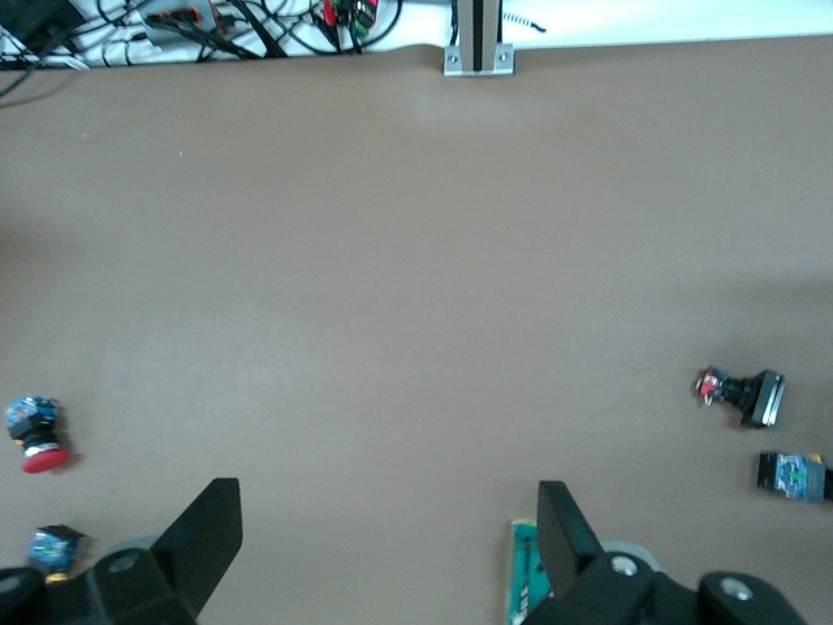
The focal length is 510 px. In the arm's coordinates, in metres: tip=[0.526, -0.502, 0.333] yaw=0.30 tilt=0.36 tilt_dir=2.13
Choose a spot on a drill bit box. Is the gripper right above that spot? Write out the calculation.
Drill bit box: pixel (521, 572)
Where the gripper would land: (445, 470)
Error right in the image ≈ 0.064 m
Error up in the image ≈ -0.084 m
Image right, in the arm's axes = (cos(yaw), sin(yaw)) = (cos(0.30), sin(0.30)) = (0.955, 0.296)
Image up, in the arm's axes = (-sin(yaw), cos(yaw)) = (-0.296, 0.955)
Move = error right × image right + error up × image up = 0.064 × (0.955, 0.296) + (-0.084) × (-0.296, 0.955) = (0.086, -0.061) m
New position = tip + move = (0.526, -0.502) + (0.086, -0.061) = (0.612, -0.563) m
Distance to move = √(0.086² + (-0.061)²) = 0.105 m
Lined up (within 0.02 m)? 0.105 ≥ 0.02, so no
